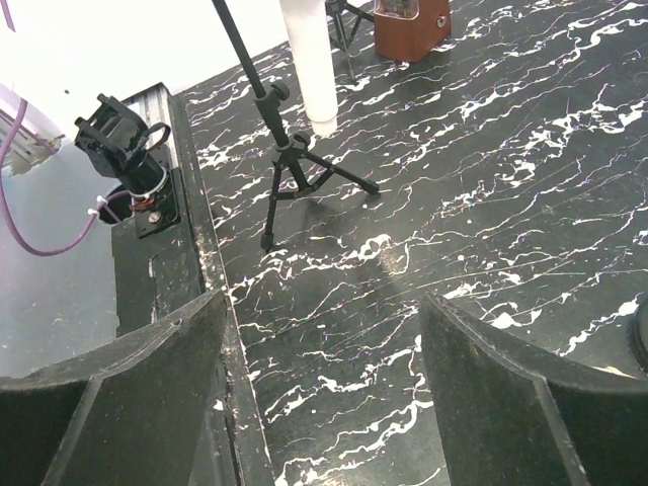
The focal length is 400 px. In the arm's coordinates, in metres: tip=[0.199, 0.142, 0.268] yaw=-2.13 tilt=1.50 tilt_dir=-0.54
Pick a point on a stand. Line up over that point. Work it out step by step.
Stand: at (291, 149)
Spot straight below the gripper: (397, 434)
Offset right in the image ~ -0.081 m
Offset up in the image ~ 0.290 m
Image right, in the arm's axes = (cos(yaw), sin(yaw)) = (cos(-2.13), sin(-2.13)) = (-0.531, -0.848)
Image up, in the arm's axes = (-sin(yaw), cos(yaw)) = (0.848, -0.531)
Move = offset right * image right + offset up * image up = -0.081 * (-0.531, -0.848) + 0.290 * (0.848, -0.531) = (0.289, -0.085) m
New position = tip + move = (0.199, 0.142) + (0.289, -0.085) = (0.488, 0.057) m
Length of the move = sqrt(0.289**2 + (-0.085)**2) = 0.301 m
Lined up before the move (within 0.02 m)? 0.301 >= 0.02, so no
